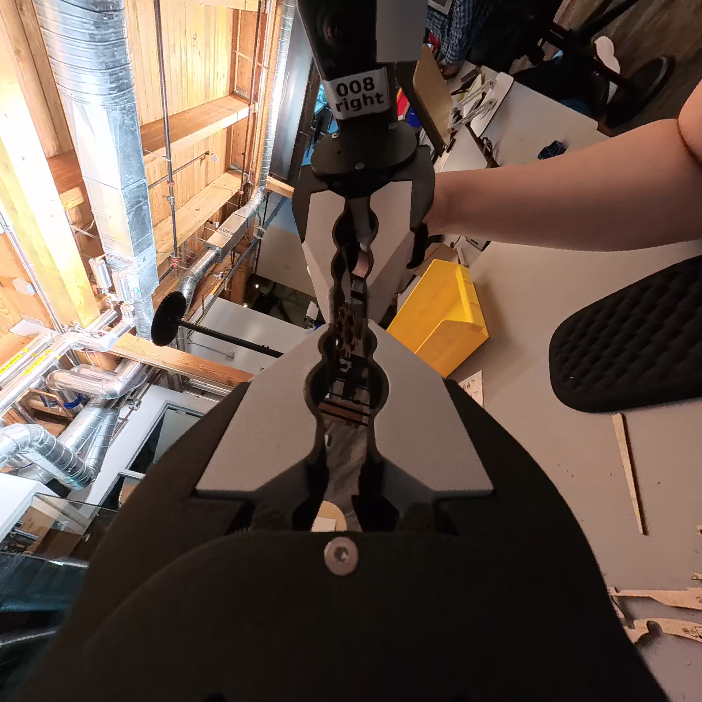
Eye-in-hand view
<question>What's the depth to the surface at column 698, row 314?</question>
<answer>Roughly 0.24 metres.</answer>
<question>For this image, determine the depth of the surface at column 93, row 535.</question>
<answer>The camera is 4.12 metres from the surface at column 93, row 535.</answer>
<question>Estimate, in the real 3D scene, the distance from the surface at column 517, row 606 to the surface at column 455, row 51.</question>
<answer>About 2.07 metres apart.</answer>
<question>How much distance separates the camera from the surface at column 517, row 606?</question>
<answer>The depth is 0.04 metres.</answer>
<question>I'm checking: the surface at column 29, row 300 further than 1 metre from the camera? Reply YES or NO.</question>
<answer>YES.</answer>
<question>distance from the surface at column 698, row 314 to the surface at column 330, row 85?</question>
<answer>About 0.34 metres apart.</answer>
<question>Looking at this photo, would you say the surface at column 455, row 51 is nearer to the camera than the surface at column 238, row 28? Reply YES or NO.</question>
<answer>YES.</answer>
